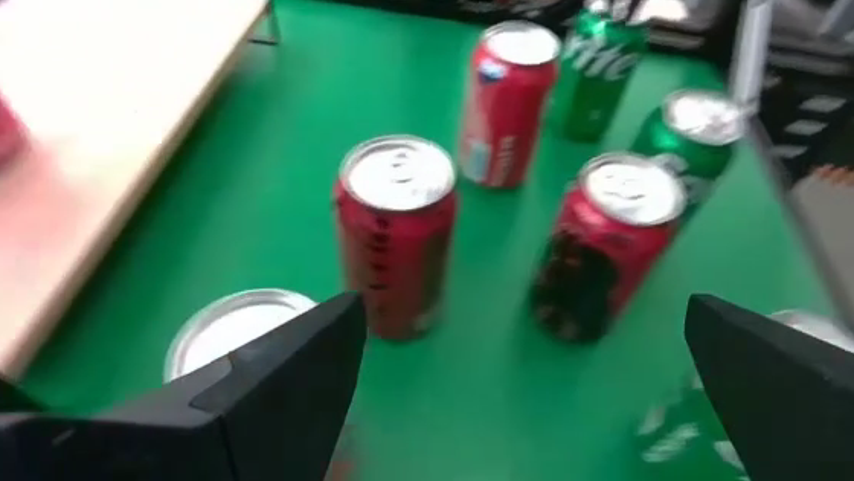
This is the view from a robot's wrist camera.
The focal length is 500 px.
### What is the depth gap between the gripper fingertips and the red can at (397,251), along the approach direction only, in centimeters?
13.1 cm

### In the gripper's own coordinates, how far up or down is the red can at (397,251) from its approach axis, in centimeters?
4.0 cm down

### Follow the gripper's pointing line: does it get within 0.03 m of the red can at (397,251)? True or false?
false

